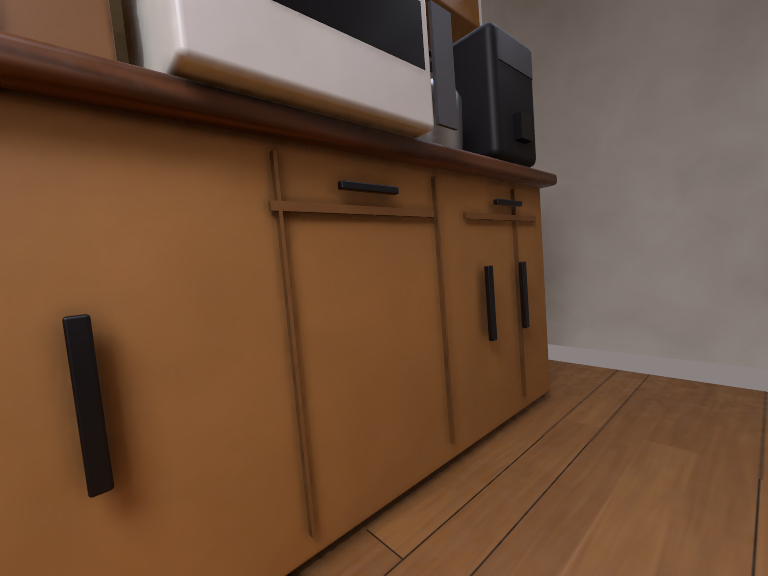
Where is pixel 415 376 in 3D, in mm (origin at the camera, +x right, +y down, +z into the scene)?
(89, 251, 990)

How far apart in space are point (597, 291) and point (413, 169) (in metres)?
1.76

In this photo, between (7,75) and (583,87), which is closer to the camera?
(7,75)

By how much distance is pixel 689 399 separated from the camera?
4.678ft

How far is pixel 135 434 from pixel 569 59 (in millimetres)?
2766

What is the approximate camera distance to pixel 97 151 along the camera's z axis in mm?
527

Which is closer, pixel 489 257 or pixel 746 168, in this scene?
pixel 489 257

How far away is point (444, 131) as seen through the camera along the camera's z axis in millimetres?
1055

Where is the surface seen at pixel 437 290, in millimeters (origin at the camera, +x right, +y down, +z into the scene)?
(162, 8, 1056)

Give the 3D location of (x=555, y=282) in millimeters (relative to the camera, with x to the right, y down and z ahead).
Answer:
(1162, -37, 2362)

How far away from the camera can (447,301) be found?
42.82 inches

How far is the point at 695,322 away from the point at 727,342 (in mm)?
153

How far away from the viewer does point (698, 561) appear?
0.71 m

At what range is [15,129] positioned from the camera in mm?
471

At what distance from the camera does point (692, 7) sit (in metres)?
1.73

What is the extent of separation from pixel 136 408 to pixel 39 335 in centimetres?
16.8

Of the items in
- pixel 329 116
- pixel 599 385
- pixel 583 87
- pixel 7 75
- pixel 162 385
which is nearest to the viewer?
pixel 7 75

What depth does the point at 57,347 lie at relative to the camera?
0.50 metres

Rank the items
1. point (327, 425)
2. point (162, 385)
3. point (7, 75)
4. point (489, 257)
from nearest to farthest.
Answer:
point (7, 75)
point (162, 385)
point (327, 425)
point (489, 257)

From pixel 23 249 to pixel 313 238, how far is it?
0.45 meters

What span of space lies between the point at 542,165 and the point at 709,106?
2.716ft

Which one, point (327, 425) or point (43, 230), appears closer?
point (43, 230)

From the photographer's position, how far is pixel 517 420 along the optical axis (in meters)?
1.37
